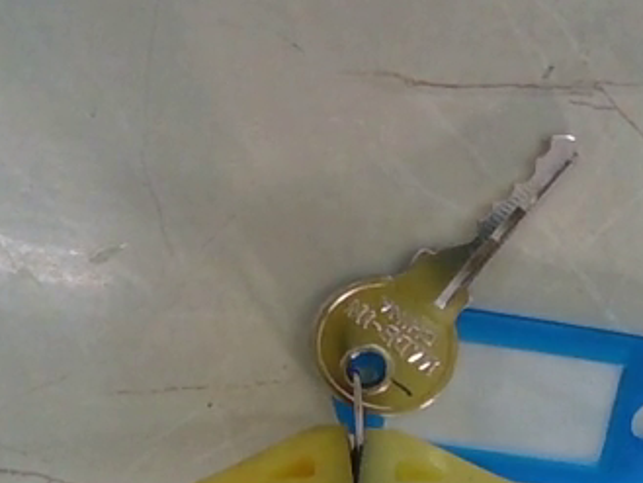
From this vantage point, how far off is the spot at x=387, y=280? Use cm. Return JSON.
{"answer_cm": 9.6}
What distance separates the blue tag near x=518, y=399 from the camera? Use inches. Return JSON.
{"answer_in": 4.1}
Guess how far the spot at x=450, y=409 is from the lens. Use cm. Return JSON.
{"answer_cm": 10.4}
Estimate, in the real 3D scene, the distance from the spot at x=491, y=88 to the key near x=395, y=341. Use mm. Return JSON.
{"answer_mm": 33}
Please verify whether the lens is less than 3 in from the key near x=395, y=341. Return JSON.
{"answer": false}
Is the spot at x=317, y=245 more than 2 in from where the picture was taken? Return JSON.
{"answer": true}
